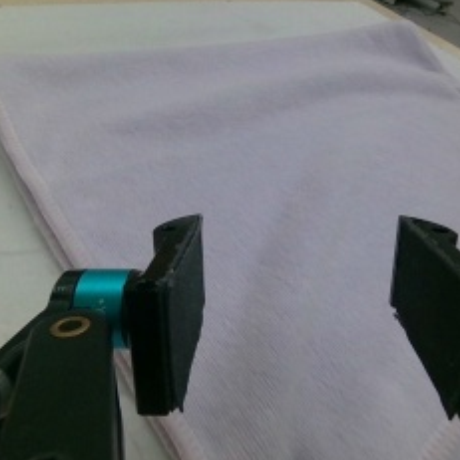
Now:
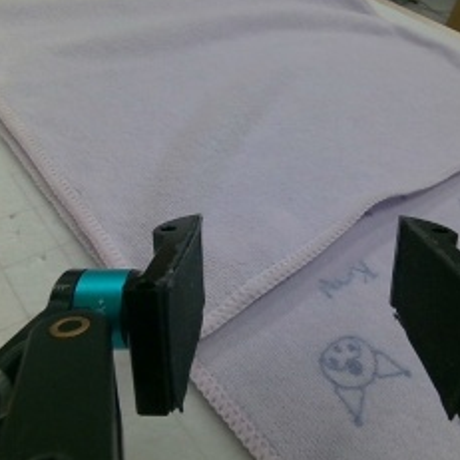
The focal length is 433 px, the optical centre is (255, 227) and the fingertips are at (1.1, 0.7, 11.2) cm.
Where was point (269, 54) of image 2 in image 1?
[341, 129]
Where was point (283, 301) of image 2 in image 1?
out of view
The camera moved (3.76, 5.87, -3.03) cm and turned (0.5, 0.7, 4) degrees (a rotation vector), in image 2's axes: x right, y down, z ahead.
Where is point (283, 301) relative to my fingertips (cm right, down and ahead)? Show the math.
Same point in image 1: out of view, so can't triangulate
Depth ≈ 15.6 cm
Right of the camera = (x − centre x) × depth ÷ focal length = (283 − 255) × 15.6 ÷ 433 = 1.0 cm
Down from the camera = (y − centre y) × depth ÷ focal length = (301 − 227) × 15.6 ÷ 433 = 2.7 cm
From the fingertips = (right, down, depth) − fingertips = (1.0, 2.7, 15.6) − (1.1, 0.7, 11.2) = (-0.1, 2.0, 4.4) cm
If I closed now, would that point be between the fingertips? no
